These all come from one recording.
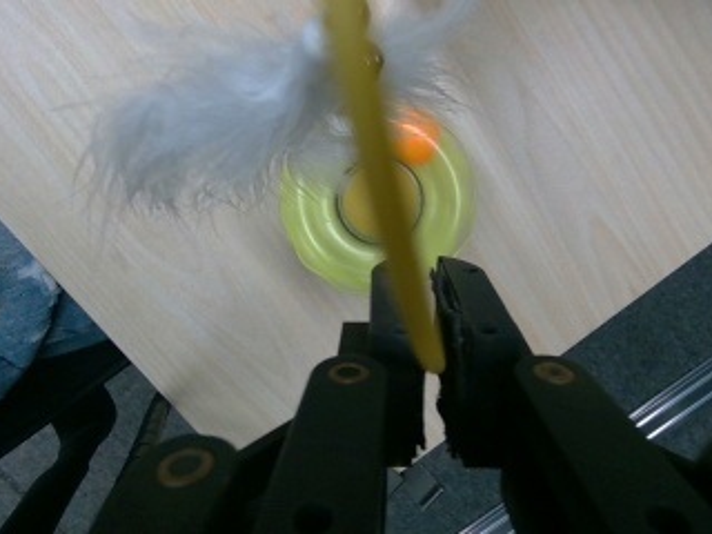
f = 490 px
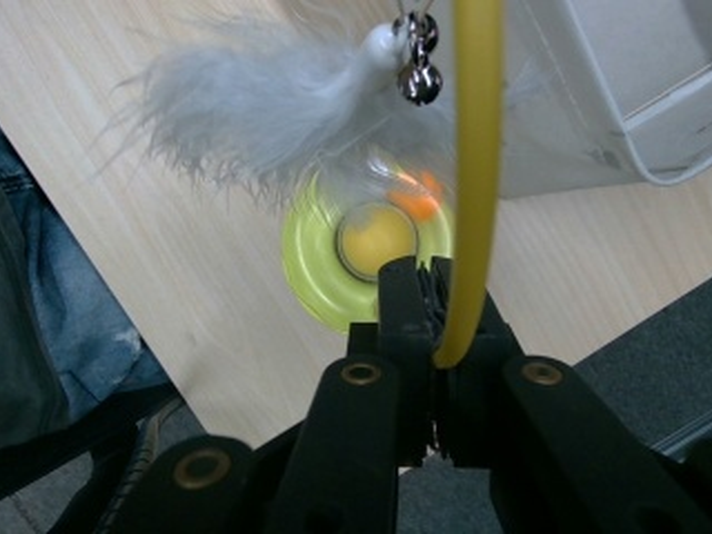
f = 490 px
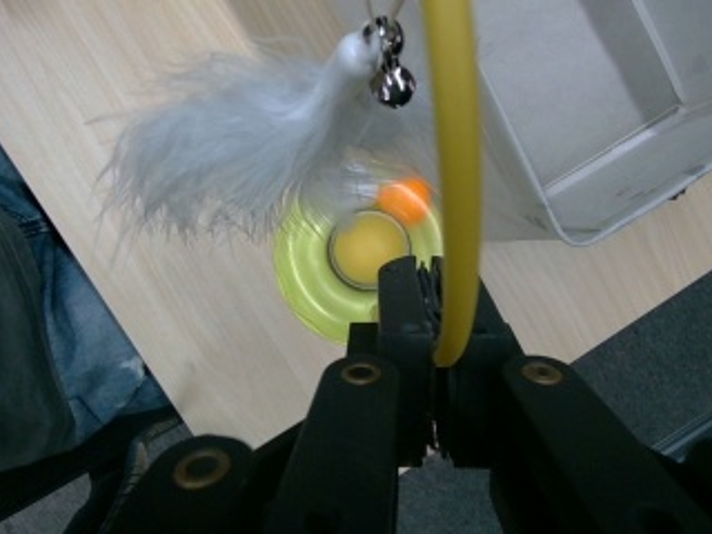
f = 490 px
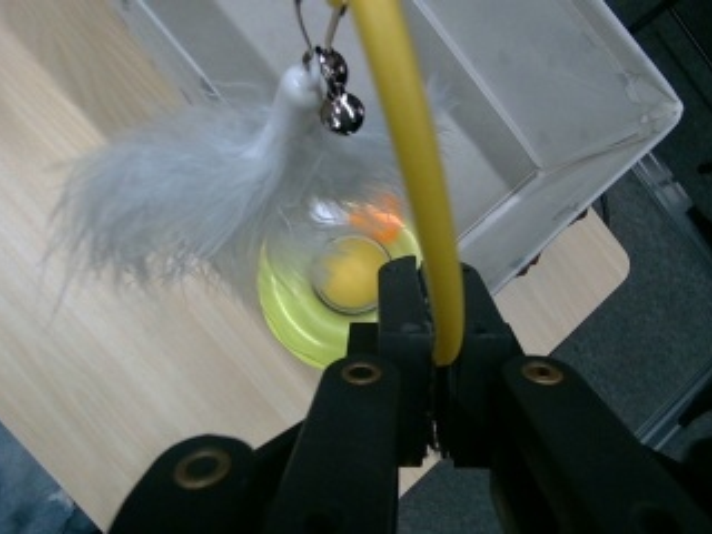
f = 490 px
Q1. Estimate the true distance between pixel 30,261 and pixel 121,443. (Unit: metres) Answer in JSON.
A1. {"estimate_m": 0.191}

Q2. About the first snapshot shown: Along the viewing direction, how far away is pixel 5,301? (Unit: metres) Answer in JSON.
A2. {"estimate_m": 0.306}

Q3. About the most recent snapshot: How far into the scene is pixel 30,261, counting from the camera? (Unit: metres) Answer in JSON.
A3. {"estimate_m": 0.466}

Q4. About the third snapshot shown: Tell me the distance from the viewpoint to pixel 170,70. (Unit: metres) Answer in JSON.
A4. {"estimate_m": 0.440}

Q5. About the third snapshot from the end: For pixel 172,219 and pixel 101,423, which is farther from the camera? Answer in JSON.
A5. {"estimate": "pixel 101,423"}

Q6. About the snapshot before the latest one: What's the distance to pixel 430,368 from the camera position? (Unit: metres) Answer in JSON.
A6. {"estimate_m": 0.083}

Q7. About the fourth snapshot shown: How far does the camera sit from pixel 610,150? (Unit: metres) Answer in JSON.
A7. {"estimate_m": 0.402}

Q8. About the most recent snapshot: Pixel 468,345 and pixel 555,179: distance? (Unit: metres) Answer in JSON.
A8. {"estimate_m": 0.444}

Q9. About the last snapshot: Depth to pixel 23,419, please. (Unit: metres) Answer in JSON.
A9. {"estimate_m": 0.457}

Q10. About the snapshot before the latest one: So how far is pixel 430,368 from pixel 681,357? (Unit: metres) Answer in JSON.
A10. {"estimate_m": 1.318}

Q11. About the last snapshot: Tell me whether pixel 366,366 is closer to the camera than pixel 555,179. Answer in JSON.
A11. {"estimate": true}

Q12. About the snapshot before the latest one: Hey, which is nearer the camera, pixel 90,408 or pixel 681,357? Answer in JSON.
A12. {"estimate": "pixel 90,408"}

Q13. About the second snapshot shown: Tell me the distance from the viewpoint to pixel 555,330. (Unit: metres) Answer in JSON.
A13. {"estimate_m": 0.414}

